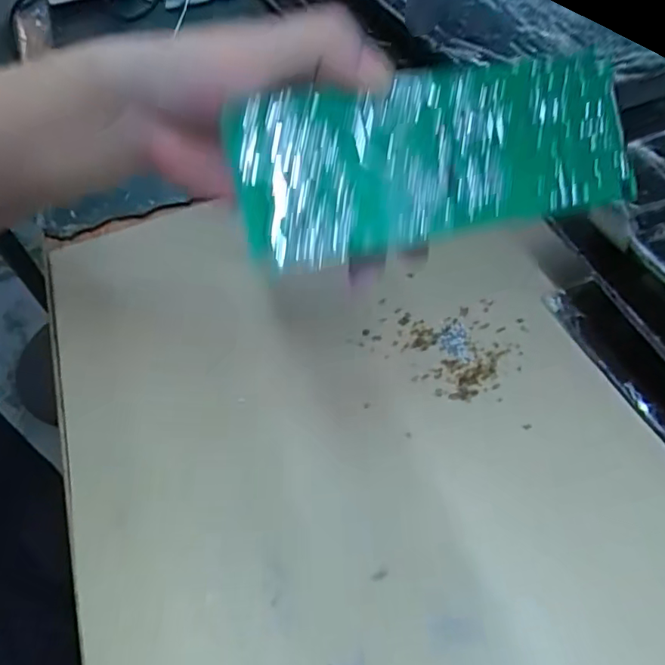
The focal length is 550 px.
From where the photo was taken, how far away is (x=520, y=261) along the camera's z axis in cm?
32.2

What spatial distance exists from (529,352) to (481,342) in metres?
0.025

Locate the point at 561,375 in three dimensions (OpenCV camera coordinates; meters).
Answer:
(0.118, 0.022, 0.285)

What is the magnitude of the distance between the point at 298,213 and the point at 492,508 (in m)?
0.156

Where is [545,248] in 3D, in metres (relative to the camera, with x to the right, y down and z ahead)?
(0.125, -0.049, 0.324)

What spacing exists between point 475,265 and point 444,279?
0.020m

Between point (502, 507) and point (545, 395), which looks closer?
point (502, 507)

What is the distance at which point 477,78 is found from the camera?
223 millimetres

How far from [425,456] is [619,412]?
3.83 inches

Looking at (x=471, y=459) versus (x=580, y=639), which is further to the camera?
(x=471, y=459)

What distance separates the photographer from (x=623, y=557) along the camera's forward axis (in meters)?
0.231

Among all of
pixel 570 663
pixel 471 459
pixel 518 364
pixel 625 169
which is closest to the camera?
pixel 570 663

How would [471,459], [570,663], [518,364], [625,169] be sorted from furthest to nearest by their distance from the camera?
[518,364], [471,459], [625,169], [570,663]

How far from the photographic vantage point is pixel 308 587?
23.4 centimetres

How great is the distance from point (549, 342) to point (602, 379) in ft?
0.108

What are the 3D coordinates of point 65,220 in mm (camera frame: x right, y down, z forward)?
(-189, -79, 390)

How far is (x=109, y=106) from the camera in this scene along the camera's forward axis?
241mm

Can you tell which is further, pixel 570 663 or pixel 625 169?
pixel 625 169

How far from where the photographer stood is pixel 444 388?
0.938 feet

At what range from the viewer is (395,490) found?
0.256 metres

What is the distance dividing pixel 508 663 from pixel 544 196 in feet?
0.607

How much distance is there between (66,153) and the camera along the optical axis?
0.887 ft

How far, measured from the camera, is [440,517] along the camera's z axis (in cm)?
24.8
